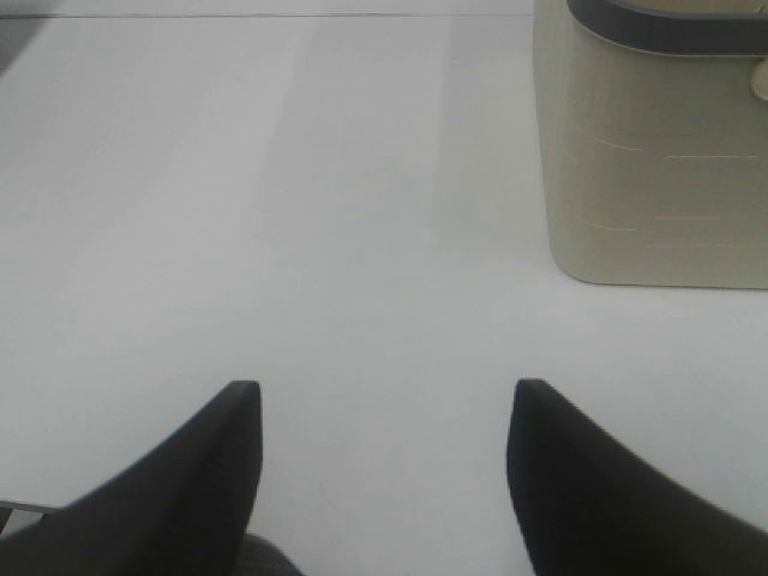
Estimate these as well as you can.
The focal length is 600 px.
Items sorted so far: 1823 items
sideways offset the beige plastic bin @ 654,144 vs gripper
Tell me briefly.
Best guess: 5.8 inches right.
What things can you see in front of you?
I can see a pale tabletop, part of a beige bin with a dark rim, and the two dark fingers of my gripper.
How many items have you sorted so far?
I have sorted 1823 items so far.
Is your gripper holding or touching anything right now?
No, your gripper's fingers are apart with nothing between them.
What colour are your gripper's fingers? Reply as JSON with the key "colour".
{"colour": "black"}
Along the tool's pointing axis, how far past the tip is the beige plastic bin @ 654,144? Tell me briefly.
About 8.6 inches.
